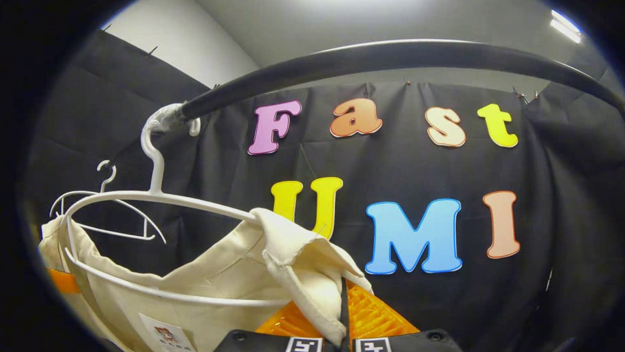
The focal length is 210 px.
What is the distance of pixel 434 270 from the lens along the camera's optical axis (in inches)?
22.95

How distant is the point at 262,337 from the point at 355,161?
805mm

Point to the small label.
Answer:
[170,337]

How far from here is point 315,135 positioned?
0.952 metres

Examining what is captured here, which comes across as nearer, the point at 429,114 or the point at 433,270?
the point at 433,270

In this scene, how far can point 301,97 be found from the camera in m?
1.085

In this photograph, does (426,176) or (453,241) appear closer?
(453,241)

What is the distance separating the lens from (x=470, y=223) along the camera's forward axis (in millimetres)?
592

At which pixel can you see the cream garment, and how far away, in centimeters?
(225, 290), 14.7 centimeters

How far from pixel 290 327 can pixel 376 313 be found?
0.047m

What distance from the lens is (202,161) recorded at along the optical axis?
1321 millimetres

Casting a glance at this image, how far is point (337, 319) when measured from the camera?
0.266ft

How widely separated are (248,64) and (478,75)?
264.2 cm

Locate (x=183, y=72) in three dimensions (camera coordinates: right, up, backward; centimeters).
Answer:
(-97.7, 87.4, -112.4)

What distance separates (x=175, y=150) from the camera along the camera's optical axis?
3.975 feet

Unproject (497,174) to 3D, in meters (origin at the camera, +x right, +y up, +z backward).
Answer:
(0.758, 0.029, -0.608)

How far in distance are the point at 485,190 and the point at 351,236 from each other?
0.582m

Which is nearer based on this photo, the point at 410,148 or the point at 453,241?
the point at 453,241

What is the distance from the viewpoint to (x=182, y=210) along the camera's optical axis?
1176 mm
